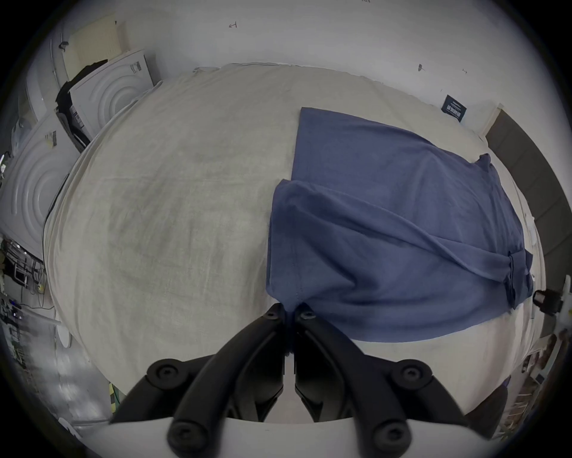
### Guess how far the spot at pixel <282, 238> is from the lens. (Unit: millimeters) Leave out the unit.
149

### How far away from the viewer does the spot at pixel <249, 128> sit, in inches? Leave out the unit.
8.9

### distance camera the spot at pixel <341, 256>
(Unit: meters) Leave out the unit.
0.140

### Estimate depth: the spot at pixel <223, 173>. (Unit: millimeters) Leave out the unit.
183

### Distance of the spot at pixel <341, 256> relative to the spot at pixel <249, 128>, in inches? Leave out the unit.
8.7

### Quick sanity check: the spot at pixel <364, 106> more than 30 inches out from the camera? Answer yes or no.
No.

